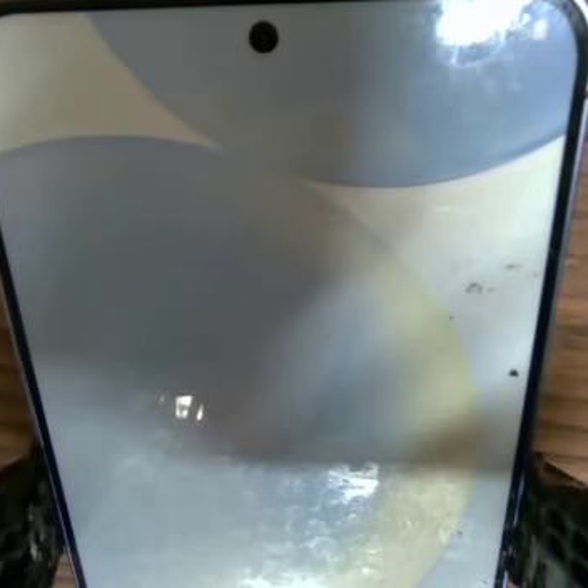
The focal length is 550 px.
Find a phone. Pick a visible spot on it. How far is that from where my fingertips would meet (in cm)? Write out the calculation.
Where the fingertips would meet: pixel (285, 480), depth: about 9.5 cm
Phone: pixel (276, 161), depth: about 6.9 cm
Forward = object depth - fingertip depth = 6.9 - 9.5 = -2.6 cm
Right of the fingertips: about -0.1 cm
Down from the fingertips: about -5.0 cm
Total distance = sqrt(forward^2 + right^2 + down^2) = sqrt((-2.6)^2 + (-0.1)^2 + (-5.0)^2) = 5.6 cm
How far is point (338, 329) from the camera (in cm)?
7.8
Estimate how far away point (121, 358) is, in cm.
8.0
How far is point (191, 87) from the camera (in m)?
0.066
